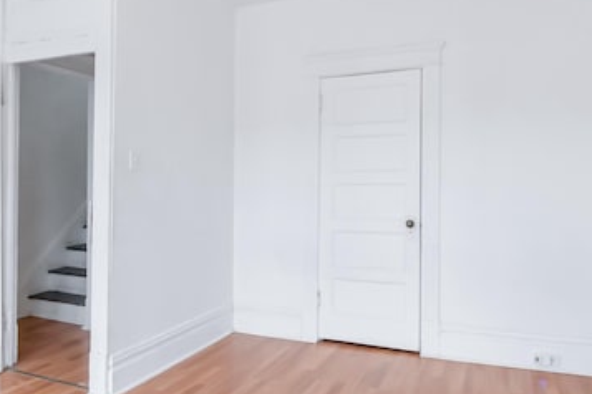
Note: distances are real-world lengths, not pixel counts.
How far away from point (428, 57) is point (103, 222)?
8.07 ft

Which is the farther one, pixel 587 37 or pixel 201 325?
pixel 201 325

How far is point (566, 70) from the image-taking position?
328 cm

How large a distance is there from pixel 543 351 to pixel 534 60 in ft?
6.28

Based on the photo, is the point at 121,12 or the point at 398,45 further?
the point at 398,45

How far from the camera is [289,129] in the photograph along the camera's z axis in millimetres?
4077

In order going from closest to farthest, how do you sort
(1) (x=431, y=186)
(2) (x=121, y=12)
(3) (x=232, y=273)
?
(2) (x=121, y=12) < (1) (x=431, y=186) < (3) (x=232, y=273)

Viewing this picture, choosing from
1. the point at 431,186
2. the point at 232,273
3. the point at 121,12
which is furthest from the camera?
the point at 232,273

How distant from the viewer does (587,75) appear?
3.24m

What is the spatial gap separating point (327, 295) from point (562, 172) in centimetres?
188

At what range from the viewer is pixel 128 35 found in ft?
9.73

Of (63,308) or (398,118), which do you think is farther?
(63,308)

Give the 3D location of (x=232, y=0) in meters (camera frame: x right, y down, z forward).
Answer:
(-0.52, -1.60, 4.03)

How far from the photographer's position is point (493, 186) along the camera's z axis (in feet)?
11.4

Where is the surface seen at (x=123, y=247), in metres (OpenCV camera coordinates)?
(-1.03, 0.30, 3.03)

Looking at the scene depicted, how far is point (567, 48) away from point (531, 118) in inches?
19.4

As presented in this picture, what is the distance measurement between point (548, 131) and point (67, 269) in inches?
169

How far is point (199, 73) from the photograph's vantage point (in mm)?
3734

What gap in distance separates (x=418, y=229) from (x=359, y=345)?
1.01 m

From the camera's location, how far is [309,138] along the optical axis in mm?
4002

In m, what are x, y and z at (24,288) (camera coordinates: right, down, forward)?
(-2.50, 0.84, 4.66)

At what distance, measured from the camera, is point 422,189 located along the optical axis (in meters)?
3.67

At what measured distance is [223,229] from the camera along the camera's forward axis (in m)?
4.12
